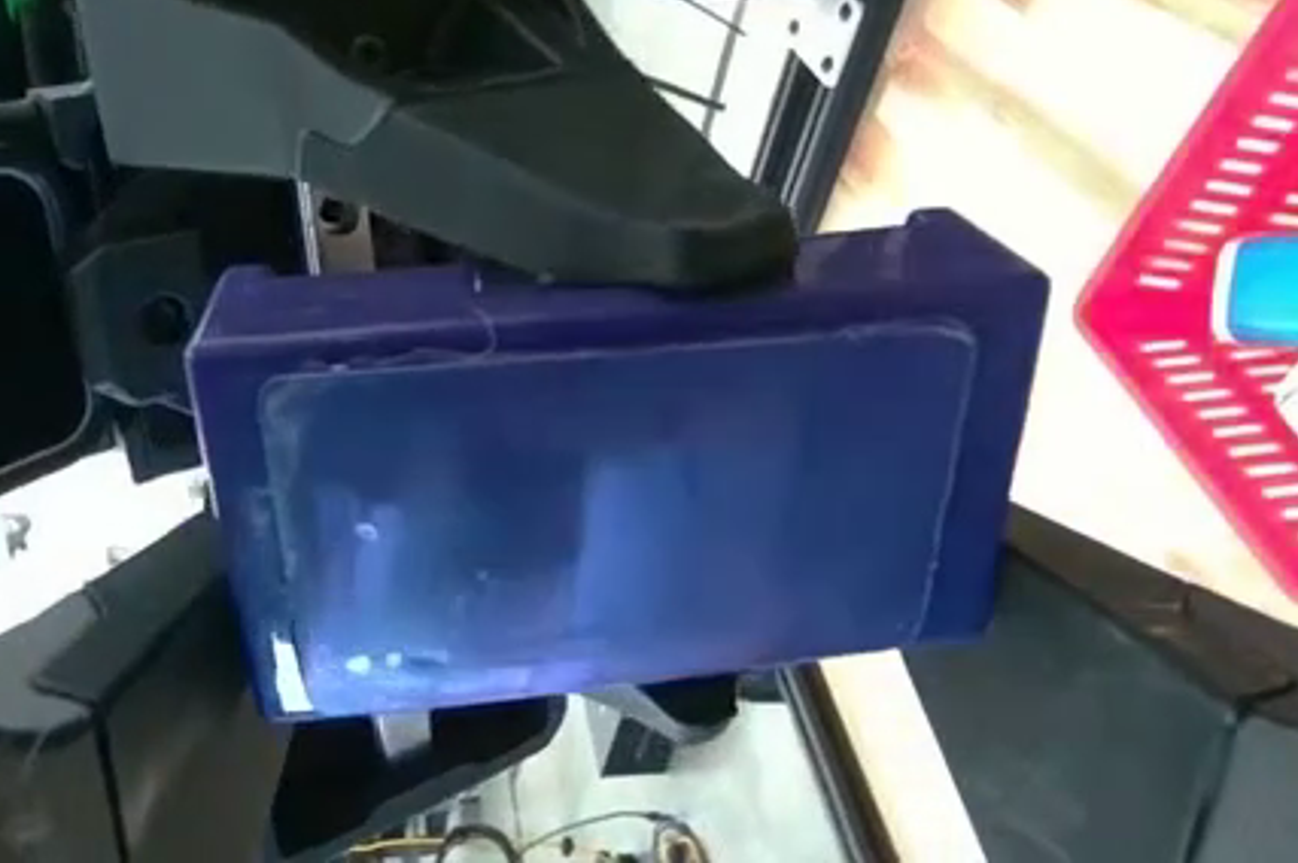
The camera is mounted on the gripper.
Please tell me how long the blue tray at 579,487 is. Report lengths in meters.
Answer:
0.061
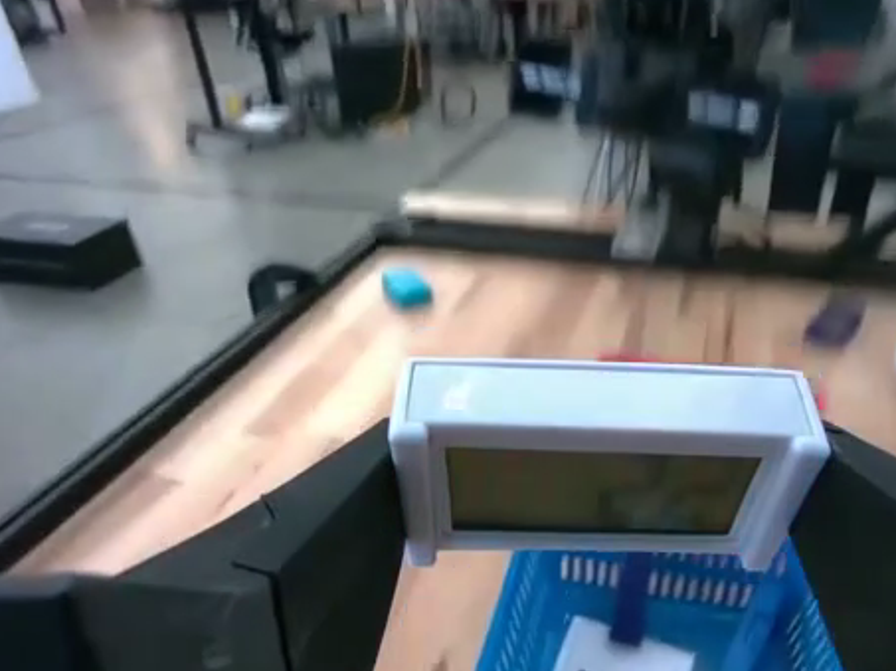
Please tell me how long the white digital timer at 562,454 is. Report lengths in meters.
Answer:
0.059
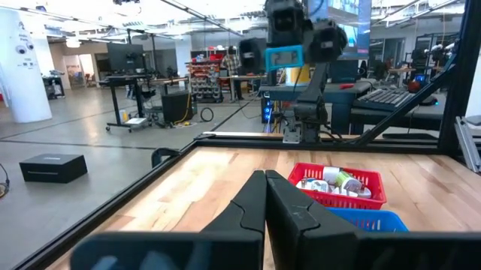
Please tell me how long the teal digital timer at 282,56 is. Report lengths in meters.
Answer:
0.061
